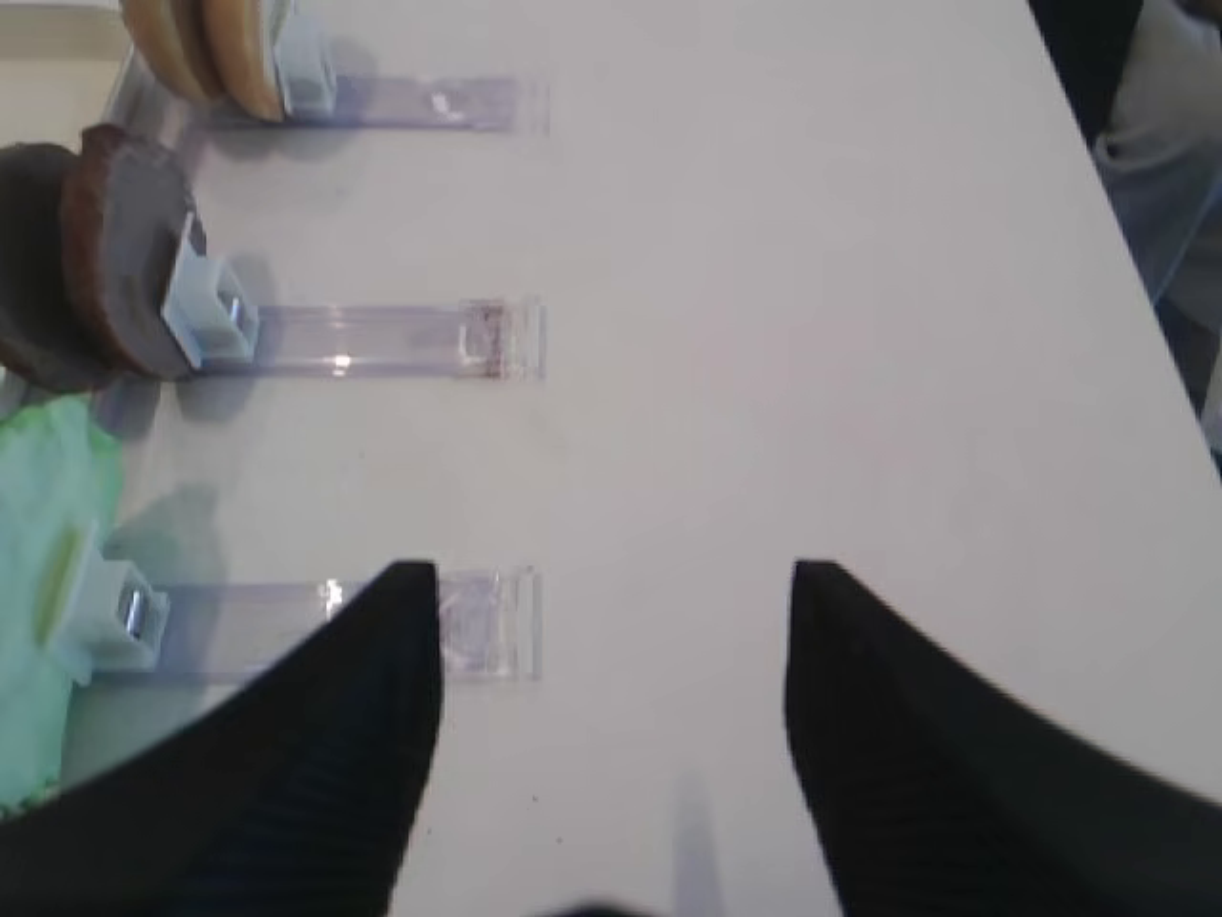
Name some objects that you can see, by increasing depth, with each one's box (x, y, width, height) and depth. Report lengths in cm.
- green cloth: [0, 397, 122, 419], 28.1 cm
- white plastic clip: [50, 523, 120, 163], 28.4 cm
- brown round disc: [0, 143, 115, 251], 31.9 cm
- brown round disc: [61, 124, 134, 256], 32.0 cm
- clear plastic tube: [97, 567, 445, 117], 32.7 cm
- white plastic clip: [162, 214, 98, 157], 35.5 cm
- brown round disc: [120, 0, 105, 103], 38.9 cm
- brown round disc: [202, 0, 88, 122], 39.5 cm
- clear plastic tube: [202, 300, 342, 80], 39.5 cm
- white plastic clip: [273, 0, 65, 120], 43.8 cm
- clear plastic tube: [206, 75, 342, 57], 46.9 cm
- white tray: [0, 0, 130, 149], 47.1 cm

